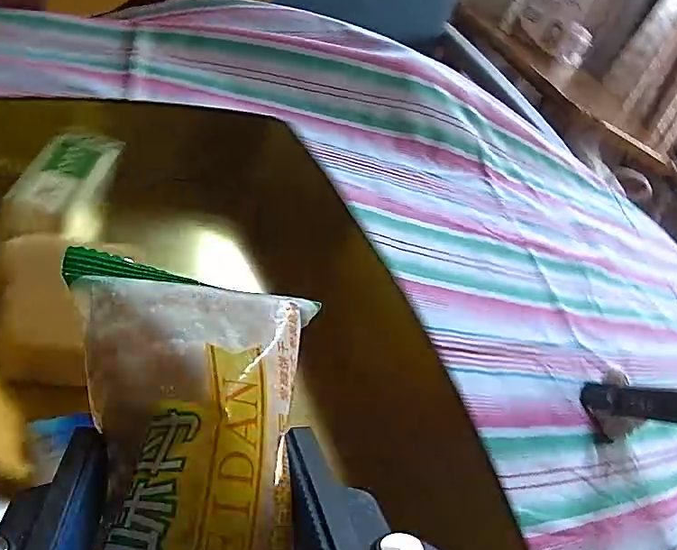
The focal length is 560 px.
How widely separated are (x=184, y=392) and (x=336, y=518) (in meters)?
0.038

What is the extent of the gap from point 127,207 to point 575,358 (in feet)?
1.139

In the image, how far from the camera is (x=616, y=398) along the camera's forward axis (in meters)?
0.317

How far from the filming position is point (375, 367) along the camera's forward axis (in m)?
0.261

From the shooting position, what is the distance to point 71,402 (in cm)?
18.9

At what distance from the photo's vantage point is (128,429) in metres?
0.100

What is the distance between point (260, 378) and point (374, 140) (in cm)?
40.9

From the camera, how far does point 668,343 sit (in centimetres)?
53.7

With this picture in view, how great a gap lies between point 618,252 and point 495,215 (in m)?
0.234

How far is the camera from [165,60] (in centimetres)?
42.5

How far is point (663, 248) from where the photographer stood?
74.8 centimetres

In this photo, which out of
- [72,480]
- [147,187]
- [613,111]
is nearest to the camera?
[72,480]

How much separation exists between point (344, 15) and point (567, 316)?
73.8 cm

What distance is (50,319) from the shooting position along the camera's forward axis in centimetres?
17.9

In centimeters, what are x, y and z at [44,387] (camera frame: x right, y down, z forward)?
(-10.9, 4.3, 18.4)

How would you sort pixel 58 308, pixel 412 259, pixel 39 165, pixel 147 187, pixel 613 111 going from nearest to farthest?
pixel 58 308 → pixel 39 165 → pixel 147 187 → pixel 412 259 → pixel 613 111

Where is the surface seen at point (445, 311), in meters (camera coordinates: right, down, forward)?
(0.073, 0.024, 0.368)

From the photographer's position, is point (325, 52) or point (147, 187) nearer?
point (147, 187)

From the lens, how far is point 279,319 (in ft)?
0.384

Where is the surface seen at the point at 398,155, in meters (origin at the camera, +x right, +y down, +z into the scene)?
(0.057, -0.106, 0.494)

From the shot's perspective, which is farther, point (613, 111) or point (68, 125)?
point (613, 111)

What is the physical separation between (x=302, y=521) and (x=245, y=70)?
0.432 metres

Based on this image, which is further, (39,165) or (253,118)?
(253,118)
